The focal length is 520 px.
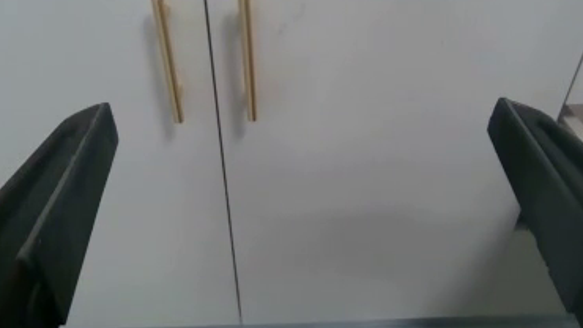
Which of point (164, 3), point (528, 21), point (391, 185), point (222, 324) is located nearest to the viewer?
point (164, 3)

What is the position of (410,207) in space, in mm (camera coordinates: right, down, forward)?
(164, 59, 723)

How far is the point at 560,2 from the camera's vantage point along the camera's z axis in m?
0.527

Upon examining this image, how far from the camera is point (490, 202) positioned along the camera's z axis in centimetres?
73.1

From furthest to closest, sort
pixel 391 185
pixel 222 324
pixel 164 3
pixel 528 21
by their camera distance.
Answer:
1. pixel 222 324
2. pixel 391 185
3. pixel 528 21
4. pixel 164 3

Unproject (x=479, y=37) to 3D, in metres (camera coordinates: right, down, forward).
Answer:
(0.200, -0.136, 0.546)

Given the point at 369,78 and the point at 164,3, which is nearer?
the point at 164,3

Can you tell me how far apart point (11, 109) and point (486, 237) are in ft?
2.195

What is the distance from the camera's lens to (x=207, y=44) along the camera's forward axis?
0.521 m

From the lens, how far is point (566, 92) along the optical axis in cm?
60.9

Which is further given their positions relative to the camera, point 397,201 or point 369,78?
point 397,201

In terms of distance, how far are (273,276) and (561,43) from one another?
514 mm

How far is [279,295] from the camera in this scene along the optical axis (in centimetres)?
85.0

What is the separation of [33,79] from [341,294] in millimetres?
577

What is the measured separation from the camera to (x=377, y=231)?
752mm

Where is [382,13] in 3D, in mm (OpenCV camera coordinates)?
(91, -153, 516)

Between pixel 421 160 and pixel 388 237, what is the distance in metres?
0.155

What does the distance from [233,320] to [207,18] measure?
571mm

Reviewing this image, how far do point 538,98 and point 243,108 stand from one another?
347 mm

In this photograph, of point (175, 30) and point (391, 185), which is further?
point (391, 185)

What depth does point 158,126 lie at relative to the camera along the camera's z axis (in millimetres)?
588

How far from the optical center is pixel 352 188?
0.688 metres

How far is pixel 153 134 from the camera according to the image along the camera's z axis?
0.595 m
